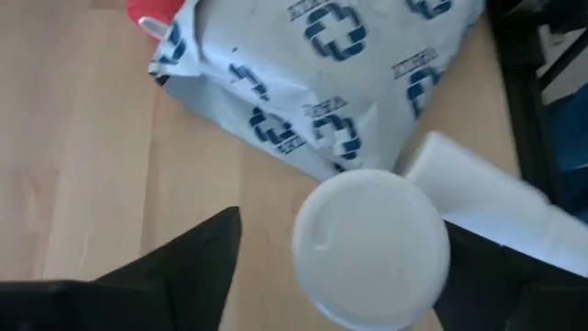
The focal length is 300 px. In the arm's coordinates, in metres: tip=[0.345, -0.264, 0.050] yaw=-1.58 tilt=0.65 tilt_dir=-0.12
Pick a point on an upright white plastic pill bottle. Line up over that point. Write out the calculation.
Upright white plastic pill bottle: pixel (369, 247)
Spot straight below the gripper: (324, 220)
Gap right in the image ≈ 0.004 m
Gap up in the image ≈ -0.012 m
Image right, in the arm's axes = (cos(yaw), sin(yaw)) = (cos(-1.58), sin(-1.58)) = (-0.009, -1.000)
Image up, in the arm's axes = (-sin(yaw), cos(yaw)) = (1.000, -0.009)
Move = gap right × image right + gap up × image up = 0.004 × (-0.009, -1.000) + (-0.012) × (1.000, -0.009) = (-0.012, -0.004) m
New position = tip + move = (0.345, -0.264) + (-0.012, -0.004) = (0.333, -0.268) m
Length of the move = √((-0.012)² + (-0.004)²) = 0.013 m
Already lined up (within 0.02 m)? 0.013 < 0.02, so yes
